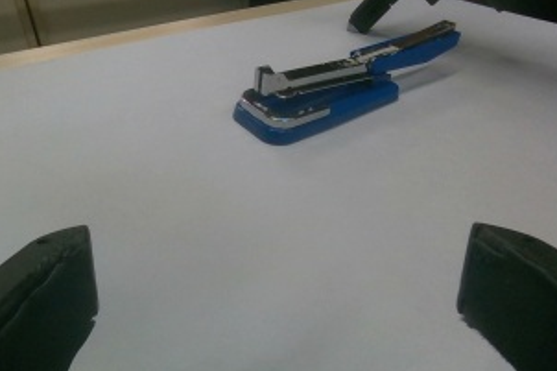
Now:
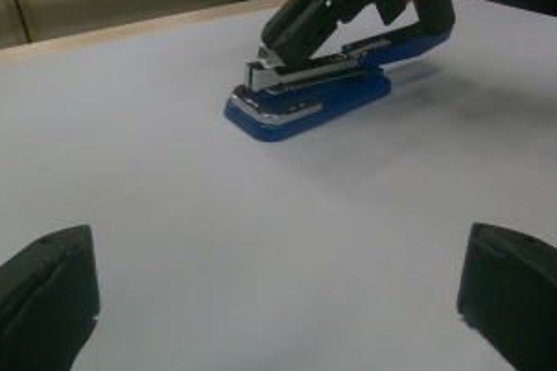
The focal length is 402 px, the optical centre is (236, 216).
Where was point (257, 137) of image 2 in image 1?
[266, 141]
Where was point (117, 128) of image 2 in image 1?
[127, 130]
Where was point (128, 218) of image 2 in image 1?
[137, 219]
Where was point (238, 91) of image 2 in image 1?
[248, 95]
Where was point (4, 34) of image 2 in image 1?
[15, 37]
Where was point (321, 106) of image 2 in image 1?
[330, 110]
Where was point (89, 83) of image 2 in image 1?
[100, 86]
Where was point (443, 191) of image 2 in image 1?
[451, 195]
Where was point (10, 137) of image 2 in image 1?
[21, 138]
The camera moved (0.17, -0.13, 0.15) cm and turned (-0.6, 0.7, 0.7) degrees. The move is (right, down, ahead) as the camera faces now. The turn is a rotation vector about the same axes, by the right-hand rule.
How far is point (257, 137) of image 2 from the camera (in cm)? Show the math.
Match in image 1: (266, 141)
Lens distortion: small
Without the rotation = (266, 141) rotated by (0.6, -0.7, -0.7) degrees = (260, 136)
Parallax in x = 260 - 257 = 3 px, too small to triangulate
Depth ~ 26.5 cm
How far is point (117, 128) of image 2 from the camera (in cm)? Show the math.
Match in image 1: (127, 130)
Lens distortion: small
Without the rotation = (127, 130) rotated by (0.6, -0.7, -0.7) degrees = (120, 127)
Parallax in x = 120 - 117 = 3 px, too small to triangulate
Depth ~ 27.4 cm
